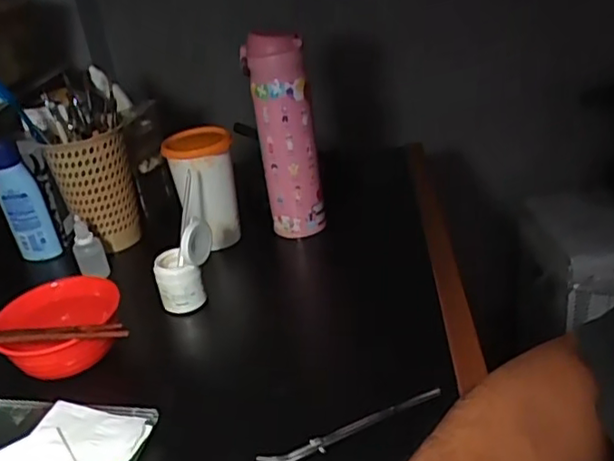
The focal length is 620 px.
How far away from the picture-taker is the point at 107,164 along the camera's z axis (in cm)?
66.9

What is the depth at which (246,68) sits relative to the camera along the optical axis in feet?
2.045

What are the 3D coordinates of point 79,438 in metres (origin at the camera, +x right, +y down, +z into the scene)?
(-0.167, 0.153, 0.445)

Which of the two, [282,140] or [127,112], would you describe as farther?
[127,112]

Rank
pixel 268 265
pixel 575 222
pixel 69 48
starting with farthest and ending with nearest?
pixel 575 222, pixel 69 48, pixel 268 265

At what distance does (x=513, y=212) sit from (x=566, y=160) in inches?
6.06

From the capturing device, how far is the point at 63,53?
104.1 centimetres

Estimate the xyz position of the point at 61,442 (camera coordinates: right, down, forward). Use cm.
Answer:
(-17.9, 15.4, 44.2)

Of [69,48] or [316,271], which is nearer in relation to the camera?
[316,271]

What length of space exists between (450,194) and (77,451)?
1016 millimetres

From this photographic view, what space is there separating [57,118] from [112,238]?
15.2 centimetres

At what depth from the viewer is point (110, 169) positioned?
0.675 metres

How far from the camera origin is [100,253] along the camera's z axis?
2.162ft

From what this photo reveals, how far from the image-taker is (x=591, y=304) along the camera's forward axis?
108.0 cm

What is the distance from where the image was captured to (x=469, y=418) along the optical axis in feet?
1.082

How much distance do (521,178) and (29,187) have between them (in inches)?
40.40

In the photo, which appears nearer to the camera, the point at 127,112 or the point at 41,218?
the point at 41,218

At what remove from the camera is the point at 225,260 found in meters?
0.704

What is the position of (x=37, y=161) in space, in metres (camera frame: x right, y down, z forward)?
(-0.305, -0.078, 0.684)

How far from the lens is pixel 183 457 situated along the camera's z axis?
1.487ft

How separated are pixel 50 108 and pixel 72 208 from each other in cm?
11.8

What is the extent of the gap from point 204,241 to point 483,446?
13.38 inches

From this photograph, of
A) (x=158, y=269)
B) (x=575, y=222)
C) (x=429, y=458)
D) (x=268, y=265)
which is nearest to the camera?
(x=429, y=458)
